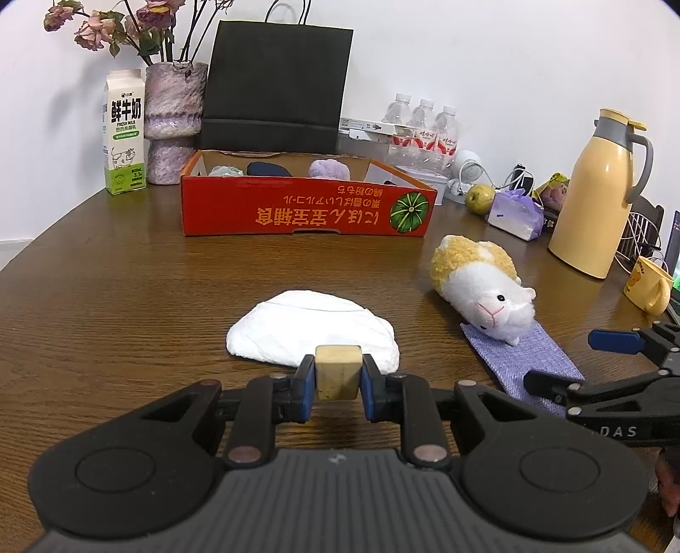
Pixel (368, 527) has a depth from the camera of 4 centimeters.
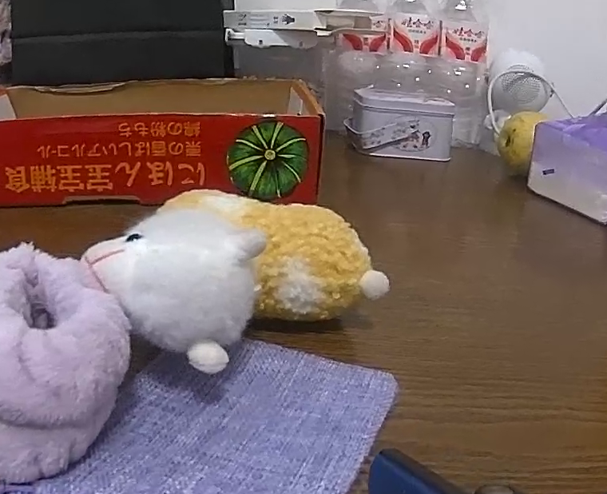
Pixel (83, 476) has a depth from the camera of 17 centimeters.
